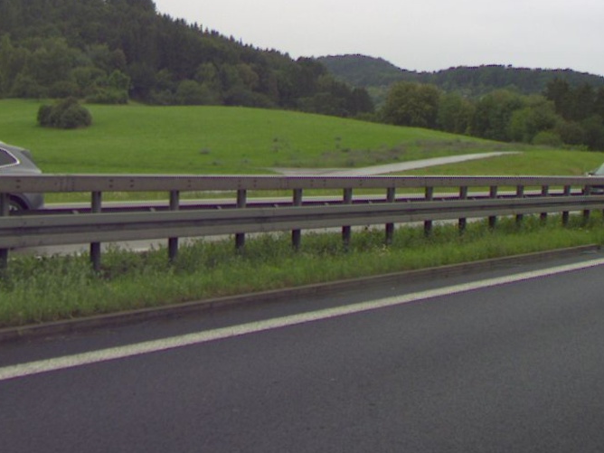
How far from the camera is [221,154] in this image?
7731 centimetres

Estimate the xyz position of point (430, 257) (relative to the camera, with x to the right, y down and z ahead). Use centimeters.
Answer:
(183, 42, 1418)

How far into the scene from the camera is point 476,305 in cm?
1051

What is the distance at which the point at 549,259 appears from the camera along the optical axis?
1595cm

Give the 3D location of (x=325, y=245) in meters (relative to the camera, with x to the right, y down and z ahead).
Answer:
(0.33, 0.28, 14.74)

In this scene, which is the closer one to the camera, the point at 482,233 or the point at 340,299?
the point at 340,299

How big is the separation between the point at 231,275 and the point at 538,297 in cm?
356

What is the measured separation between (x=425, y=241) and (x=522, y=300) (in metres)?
5.04

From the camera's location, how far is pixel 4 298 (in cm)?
797

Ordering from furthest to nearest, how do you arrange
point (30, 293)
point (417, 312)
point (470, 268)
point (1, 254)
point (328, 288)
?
point (470, 268)
point (328, 288)
point (417, 312)
point (1, 254)
point (30, 293)

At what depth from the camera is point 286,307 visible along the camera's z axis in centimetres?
970

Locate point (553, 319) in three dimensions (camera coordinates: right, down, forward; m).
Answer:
(2.40, 0.86, 9.73)

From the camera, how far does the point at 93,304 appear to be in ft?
28.0

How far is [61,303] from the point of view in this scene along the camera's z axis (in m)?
8.17

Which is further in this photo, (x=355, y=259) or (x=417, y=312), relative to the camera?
(x=355, y=259)

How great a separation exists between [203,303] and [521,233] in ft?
30.9

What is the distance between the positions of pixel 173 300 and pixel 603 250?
11015 millimetres

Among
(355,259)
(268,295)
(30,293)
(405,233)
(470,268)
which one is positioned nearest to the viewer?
(30,293)

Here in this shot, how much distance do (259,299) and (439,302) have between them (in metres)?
1.97

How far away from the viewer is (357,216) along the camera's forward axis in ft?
45.6

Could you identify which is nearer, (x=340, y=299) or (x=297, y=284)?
(x=340, y=299)

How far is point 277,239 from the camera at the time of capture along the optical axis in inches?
522

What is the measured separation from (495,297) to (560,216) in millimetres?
9819
